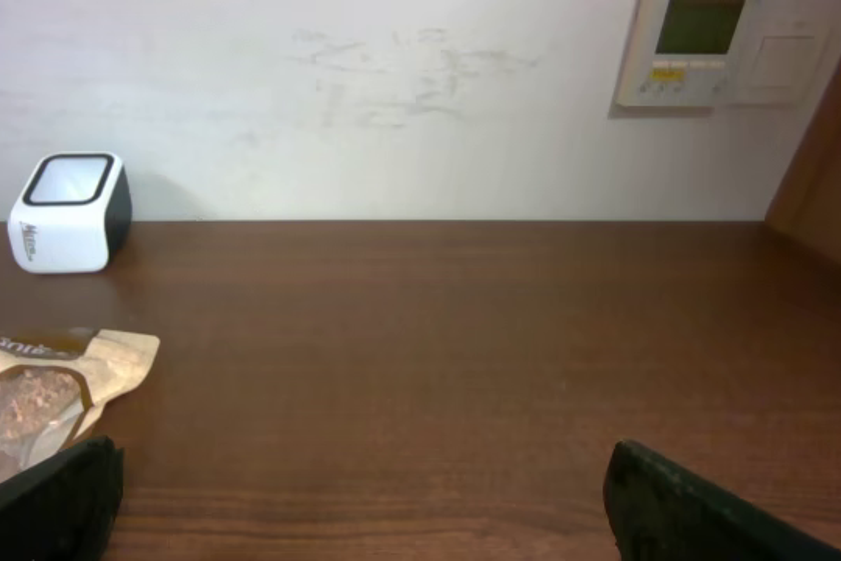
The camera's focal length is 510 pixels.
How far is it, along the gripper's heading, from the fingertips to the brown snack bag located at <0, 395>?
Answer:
6.7 in
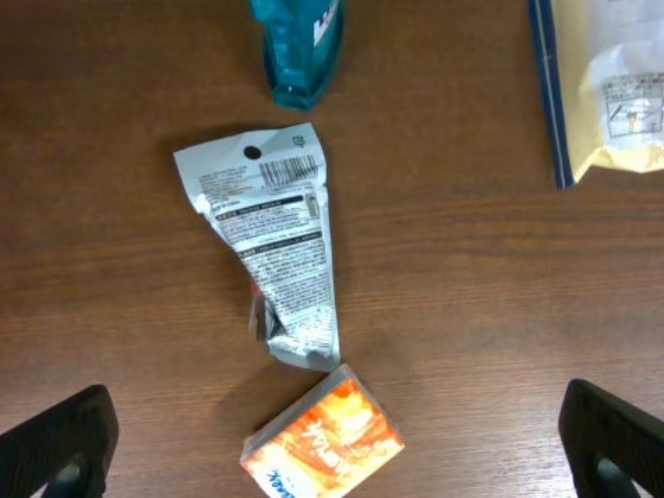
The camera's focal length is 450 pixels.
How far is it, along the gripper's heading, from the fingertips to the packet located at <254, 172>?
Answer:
6.4 in
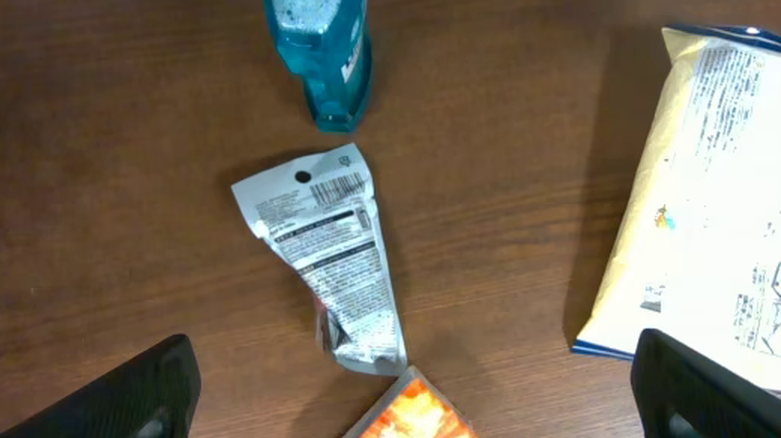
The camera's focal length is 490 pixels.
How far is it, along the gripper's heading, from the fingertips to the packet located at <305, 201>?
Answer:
6.9 in
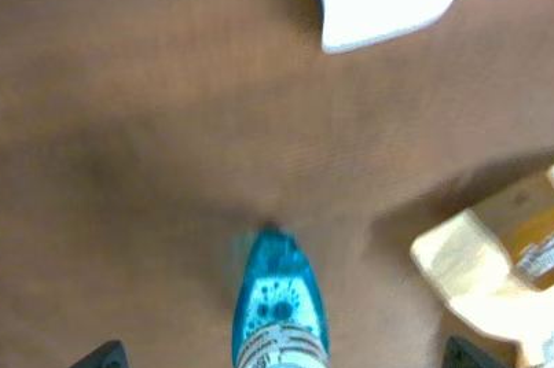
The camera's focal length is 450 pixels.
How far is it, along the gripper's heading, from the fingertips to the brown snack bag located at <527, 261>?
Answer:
6.4 in
